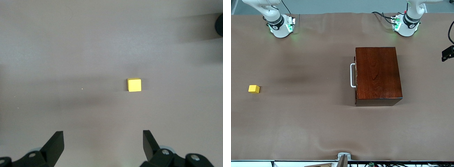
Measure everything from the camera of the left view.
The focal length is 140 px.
From this vantage point, how far off is the yellow block at (134, 85)? Answer in mm. A rough figure will do. Write numbers in words.
Answer:
Five hundred forty-four millimetres.
From this vantage point, how far off is the spot at (108, 153)? Answer in mm. A rough figure will do. Write numbers in words.
Answer:
Six hundred fifty-three millimetres.
From this vantage point, how far off is the spot at (67, 11)? Answer in mm. A rough figure will do. Write numbers in words.
Answer:
Five hundred forty millimetres.
From this vantage point, how far off is the spot at (37, 45)? Answer in mm. A rough figure will do. Write numbers in words.
Answer:
Five hundred sixty-six millimetres.
From this vantage point, how far off is the spot at (217, 98)? Answer in mm. A rough figure will do. Write numbers in words.
Answer:
Five hundred ninety-three millimetres.
From this vantage point, how far off is the spot at (78, 116)? Answer in mm. A rough figure will do. Write numbers in words.
Answer:
Six hundred twenty-one millimetres.
